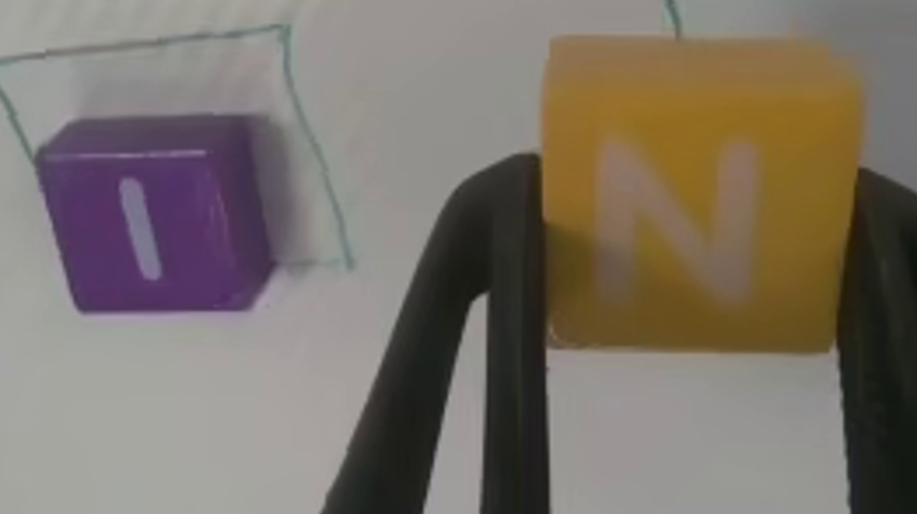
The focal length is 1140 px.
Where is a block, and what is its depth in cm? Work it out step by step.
Position in the image: (701, 131)
Edge pixels: (544, 195), (852, 195)
Size in pixels = 852 - 544 = 308 px
Actual size ≈ 3.0 cm
Distance from the camera = focal length · actual size / size in pixels = 1140 · 3.0 / 308 = 11.1 cm
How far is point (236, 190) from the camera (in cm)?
18.2
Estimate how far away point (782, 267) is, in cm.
11.5
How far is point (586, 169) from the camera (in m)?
0.111
